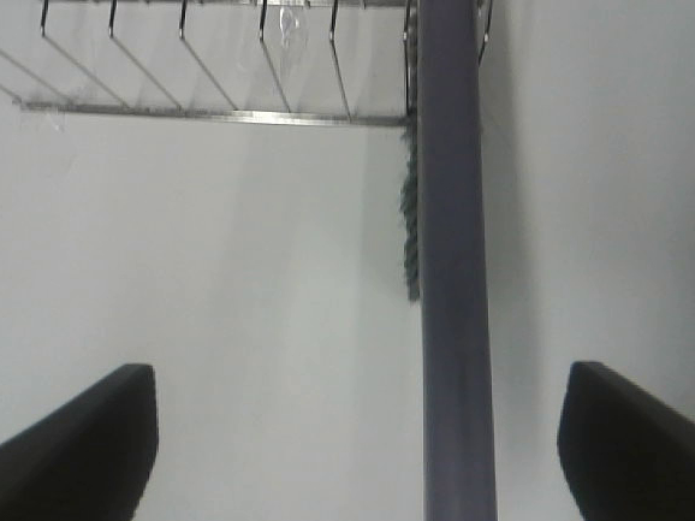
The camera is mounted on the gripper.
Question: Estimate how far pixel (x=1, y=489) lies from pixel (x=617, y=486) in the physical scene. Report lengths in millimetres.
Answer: 84 mm

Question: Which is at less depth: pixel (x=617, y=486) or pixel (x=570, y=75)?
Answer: pixel (x=617, y=486)

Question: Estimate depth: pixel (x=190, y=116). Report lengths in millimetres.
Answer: 398 mm

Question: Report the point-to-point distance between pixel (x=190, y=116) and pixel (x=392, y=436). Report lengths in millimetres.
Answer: 242 mm

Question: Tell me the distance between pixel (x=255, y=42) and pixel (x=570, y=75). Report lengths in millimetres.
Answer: 203 mm

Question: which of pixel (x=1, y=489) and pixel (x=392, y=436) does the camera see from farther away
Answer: pixel (x=392, y=436)

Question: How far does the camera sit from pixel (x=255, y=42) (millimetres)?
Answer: 398 mm

